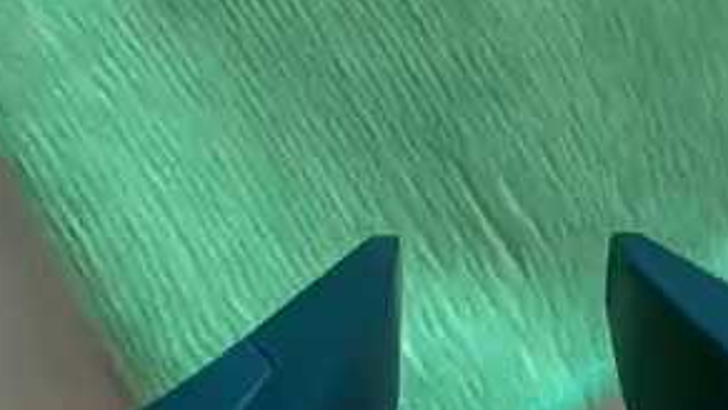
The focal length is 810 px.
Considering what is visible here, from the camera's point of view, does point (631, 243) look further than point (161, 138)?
No

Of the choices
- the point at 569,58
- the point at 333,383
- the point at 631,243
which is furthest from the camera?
the point at 569,58

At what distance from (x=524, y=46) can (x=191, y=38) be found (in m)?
0.062

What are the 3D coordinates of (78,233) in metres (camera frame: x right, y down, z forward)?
(-0.053, 0.005, 0.158)

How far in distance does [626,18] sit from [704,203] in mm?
36

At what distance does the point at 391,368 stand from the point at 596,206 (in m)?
0.066

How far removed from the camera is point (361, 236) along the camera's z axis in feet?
0.492

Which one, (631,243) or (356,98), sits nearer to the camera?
(631,243)

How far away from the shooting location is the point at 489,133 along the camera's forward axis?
146 millimetres

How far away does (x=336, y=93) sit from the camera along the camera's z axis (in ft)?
0.492

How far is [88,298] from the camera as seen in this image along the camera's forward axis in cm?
15.8

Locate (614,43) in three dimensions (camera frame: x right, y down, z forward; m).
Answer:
(0.045, -0.029, 0.142)

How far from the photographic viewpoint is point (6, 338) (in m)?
0.160

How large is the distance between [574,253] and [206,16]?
0.081 m

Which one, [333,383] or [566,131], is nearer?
[333,383]

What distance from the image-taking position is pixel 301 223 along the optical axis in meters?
0.152

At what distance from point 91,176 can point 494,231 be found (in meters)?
0.076

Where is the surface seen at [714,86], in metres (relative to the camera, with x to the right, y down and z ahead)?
(0.063, -0.021, 0.140)

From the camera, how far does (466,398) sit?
0.481 ft

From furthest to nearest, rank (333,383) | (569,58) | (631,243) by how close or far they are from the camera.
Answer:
1. (569,58)
2. (631,243)
3. (333,383)

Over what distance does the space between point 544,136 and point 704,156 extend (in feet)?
0.094

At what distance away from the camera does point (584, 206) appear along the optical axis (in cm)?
14.4

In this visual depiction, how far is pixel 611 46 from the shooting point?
14.2 cm
